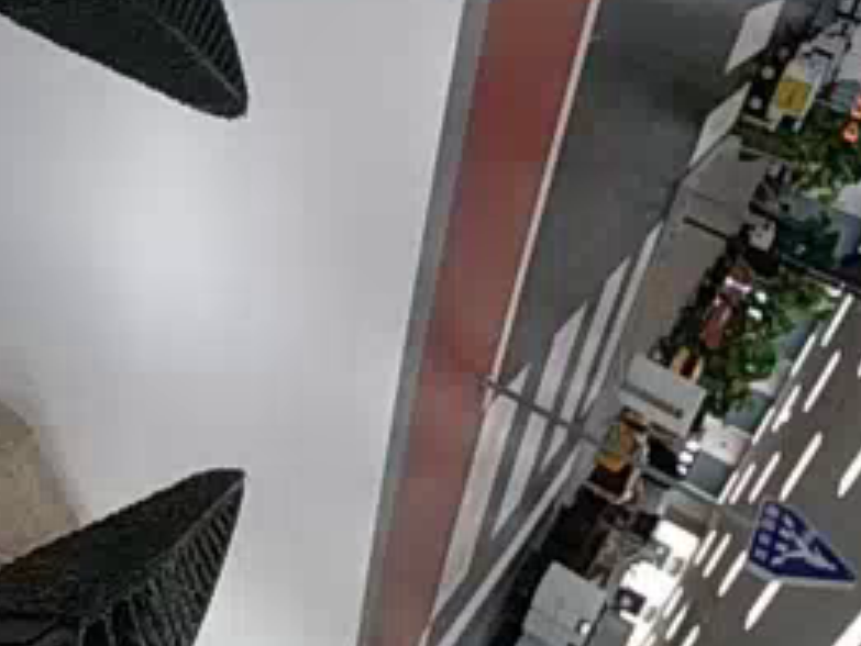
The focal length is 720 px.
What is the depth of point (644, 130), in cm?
459.3
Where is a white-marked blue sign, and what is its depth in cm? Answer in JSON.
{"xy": [796, 558], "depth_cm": 325.9}
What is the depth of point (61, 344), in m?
0.322
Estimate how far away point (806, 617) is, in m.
6.135
